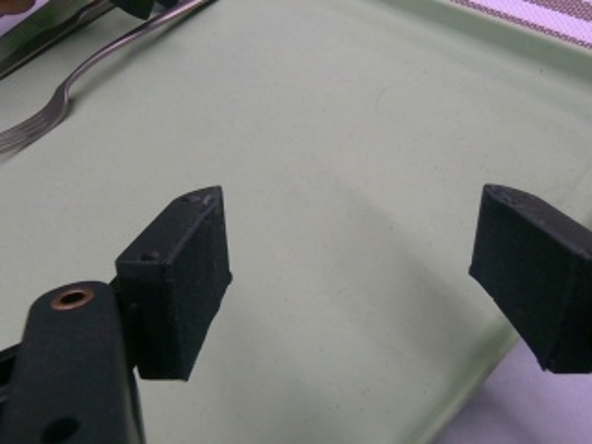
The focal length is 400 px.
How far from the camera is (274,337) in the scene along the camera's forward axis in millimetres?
144

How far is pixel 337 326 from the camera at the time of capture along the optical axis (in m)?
0.139

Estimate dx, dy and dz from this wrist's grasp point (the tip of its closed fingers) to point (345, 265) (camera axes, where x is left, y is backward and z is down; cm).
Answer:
(-0.2, -3.7, 0.8)

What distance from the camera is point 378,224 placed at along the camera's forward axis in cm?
15.2

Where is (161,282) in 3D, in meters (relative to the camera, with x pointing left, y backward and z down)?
(0.023, -0.072, 0.011)

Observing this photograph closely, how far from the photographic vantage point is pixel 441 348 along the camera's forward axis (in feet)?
0.407

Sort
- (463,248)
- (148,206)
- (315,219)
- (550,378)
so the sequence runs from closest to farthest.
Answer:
(550,378)
(463,248)
(315,219)
(148,206)

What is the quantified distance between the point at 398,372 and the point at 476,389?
2.4 cm

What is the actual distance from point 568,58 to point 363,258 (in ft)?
0.373

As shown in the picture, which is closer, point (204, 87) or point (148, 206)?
point (148, 206)

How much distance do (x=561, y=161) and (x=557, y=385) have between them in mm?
78

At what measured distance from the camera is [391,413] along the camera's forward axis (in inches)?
4.73

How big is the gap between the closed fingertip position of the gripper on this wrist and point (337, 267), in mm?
39

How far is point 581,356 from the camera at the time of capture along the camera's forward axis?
2.90 inches

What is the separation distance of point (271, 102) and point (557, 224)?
6.02 inches

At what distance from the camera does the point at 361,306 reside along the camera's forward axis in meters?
0.139

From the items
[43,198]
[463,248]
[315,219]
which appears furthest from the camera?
[43,198]

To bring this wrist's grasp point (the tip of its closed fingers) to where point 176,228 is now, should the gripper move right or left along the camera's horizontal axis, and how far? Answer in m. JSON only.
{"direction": "left", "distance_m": 0.041}

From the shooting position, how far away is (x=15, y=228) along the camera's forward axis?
8.60 inches

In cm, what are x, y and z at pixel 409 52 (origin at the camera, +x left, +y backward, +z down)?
(-5.5, -18.8, -8.1)

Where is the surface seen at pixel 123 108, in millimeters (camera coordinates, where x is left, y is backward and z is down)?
(100, -239, -66)

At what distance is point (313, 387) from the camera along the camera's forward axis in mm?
132

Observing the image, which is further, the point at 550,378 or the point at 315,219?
the point at 315,219

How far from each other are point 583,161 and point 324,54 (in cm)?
13.0

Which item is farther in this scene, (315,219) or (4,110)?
(4,110)

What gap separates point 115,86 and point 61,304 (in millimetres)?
217

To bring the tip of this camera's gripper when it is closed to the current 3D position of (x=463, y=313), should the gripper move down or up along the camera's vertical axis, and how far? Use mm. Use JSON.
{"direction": "down", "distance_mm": 21}
